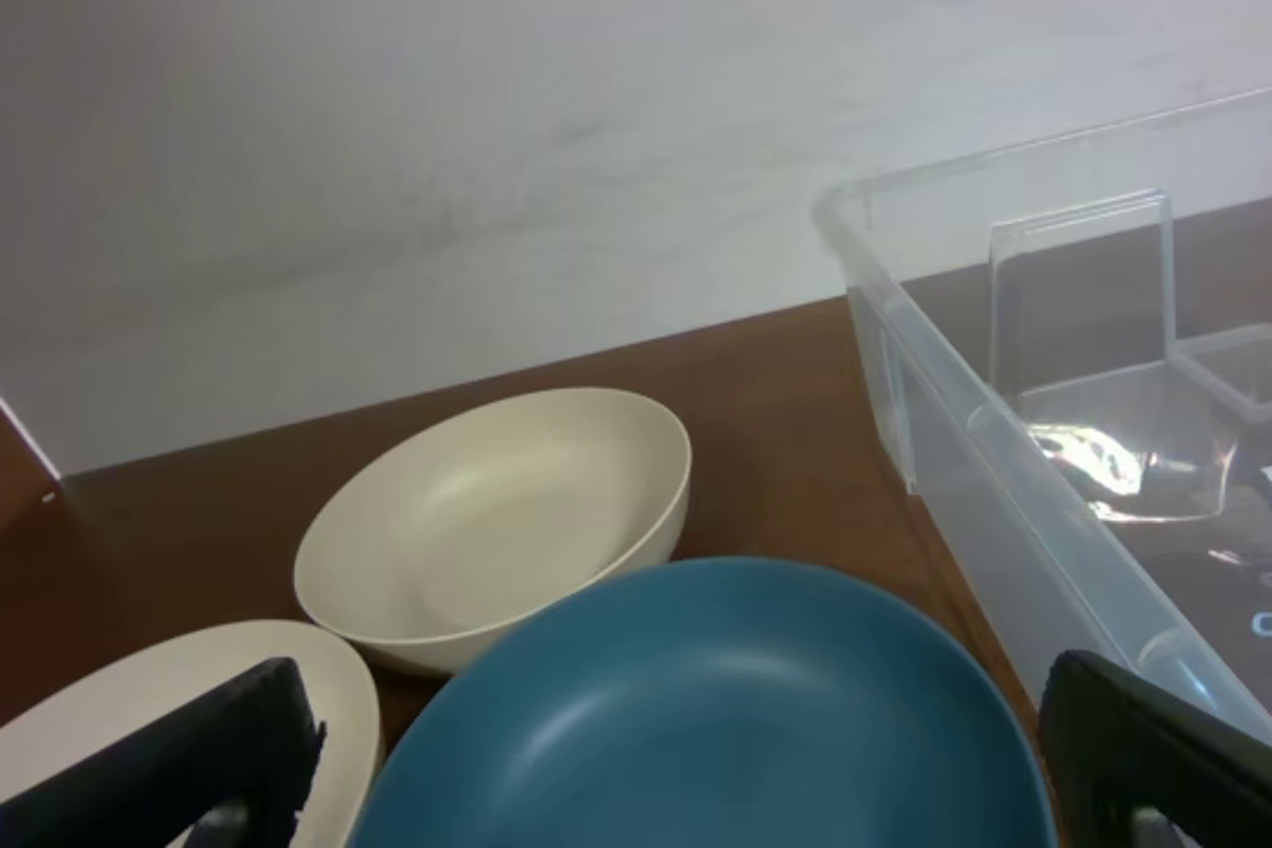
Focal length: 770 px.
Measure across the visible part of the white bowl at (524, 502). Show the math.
Actual size ~ 19.4 cm
Edge pixels: (312, 619), (680, 424)
Size in the image = sqrt((680 - 312)**2 + (619 - 424)**2) = 416 px
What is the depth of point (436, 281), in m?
0.59
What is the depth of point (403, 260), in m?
0.59
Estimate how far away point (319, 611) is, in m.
0.34
